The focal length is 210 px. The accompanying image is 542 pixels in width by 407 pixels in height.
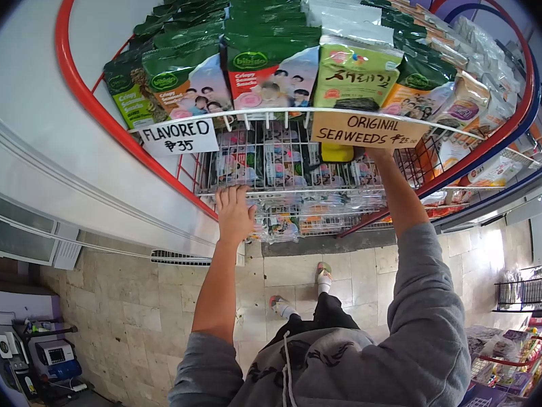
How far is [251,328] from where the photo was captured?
1244mm

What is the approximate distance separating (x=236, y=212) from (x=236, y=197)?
36 mm

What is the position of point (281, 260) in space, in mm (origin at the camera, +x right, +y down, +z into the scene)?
(72, 383, 1371)

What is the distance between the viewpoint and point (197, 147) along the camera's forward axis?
0.265 m

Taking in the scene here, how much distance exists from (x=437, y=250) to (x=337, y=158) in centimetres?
37.2

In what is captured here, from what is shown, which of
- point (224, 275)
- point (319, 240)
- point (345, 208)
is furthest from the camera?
point (319, 240)

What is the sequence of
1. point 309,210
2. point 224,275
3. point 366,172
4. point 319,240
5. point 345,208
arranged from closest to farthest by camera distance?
point 224,275
point 366,172
point 345,208
point 309,210
point 319,240

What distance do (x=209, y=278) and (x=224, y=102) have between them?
0.336m

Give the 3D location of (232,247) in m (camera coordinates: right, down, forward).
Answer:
(-0.085, 0.098, 0.453)

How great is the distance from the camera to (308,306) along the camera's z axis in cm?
125.0

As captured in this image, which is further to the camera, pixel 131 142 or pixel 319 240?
pixel 319 240

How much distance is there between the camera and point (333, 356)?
0.854ft

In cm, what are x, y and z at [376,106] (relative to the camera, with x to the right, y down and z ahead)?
(12.7, -11.8, 21.0)

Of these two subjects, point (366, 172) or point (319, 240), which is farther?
point (319, 240)

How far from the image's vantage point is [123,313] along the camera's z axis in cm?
126.6

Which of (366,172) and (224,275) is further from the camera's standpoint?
(366,172)

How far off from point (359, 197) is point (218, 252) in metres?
0.486

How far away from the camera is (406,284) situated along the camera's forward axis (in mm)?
246

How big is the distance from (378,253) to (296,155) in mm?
1120

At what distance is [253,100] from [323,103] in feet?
0.263

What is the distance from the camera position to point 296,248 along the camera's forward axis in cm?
140.0

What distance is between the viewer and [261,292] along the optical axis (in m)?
1.311

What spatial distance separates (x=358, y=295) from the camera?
4.201 ft
